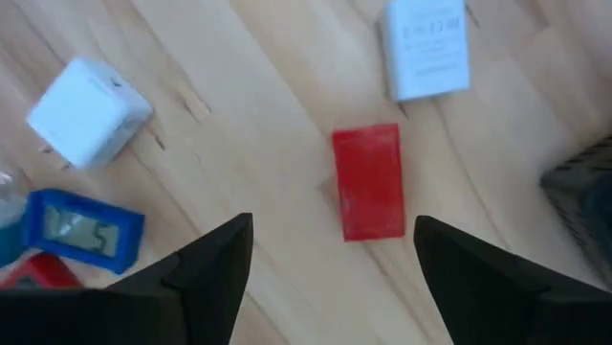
<question>Left or right: which direction should I push the white cube plug to widen its gap from the photo's centre line?</question>
<answer>left</answer>
<question>To help a person at the camera spot the red rectangular block located at x=369, y=180, should I tell them it's right or left of the white cube plug?</question>
<answer>right</answer>
<question>To put the red rectangular block located at x=369, y=180 on the opposite side of the blue digital timer in the camera's view, should it be moved left or right?</question>
<answer>left</answer>
<question>Going from the bottom of the image toward the top, which do you get to later: the white cube plug or the blue digital timer?</question>
<answer>the white cube plug</answer>
<question>If the blue digital timer were removed, would the number of items to the right of the gripper, from the camera's view, go down?</question>
<answer>no</answer>
